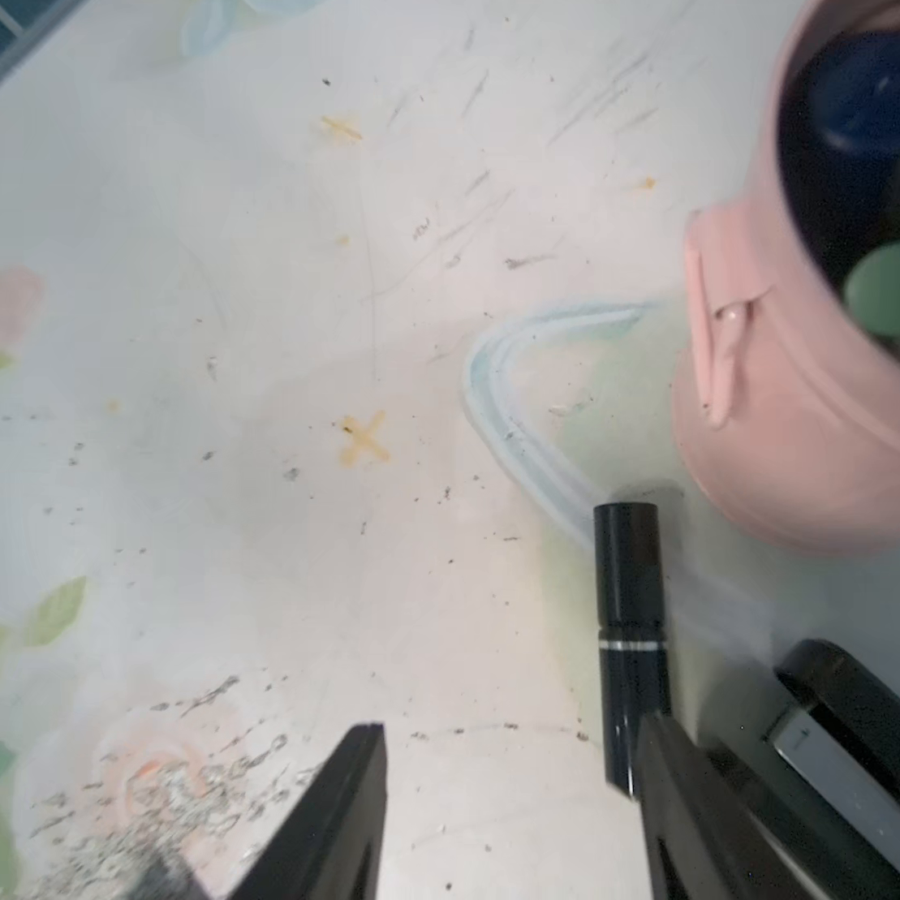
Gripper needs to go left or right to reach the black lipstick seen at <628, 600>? right
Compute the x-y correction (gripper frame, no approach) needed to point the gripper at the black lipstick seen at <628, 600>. right 3.9 cm; down 2.8 cm
